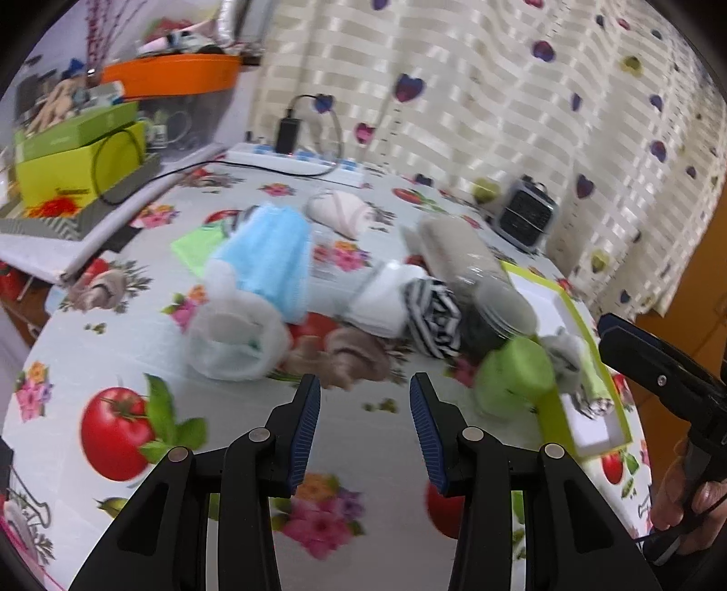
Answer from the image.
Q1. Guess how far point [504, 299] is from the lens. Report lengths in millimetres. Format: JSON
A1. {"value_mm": 232}

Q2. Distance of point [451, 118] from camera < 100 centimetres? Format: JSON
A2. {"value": true}

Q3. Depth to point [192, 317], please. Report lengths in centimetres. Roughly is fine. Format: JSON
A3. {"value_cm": 20}

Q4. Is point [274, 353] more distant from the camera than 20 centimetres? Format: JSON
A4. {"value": false}

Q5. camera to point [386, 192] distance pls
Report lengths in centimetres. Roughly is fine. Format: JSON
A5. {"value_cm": 49}

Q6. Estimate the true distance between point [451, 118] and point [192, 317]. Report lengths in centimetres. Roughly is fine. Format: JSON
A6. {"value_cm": 58}

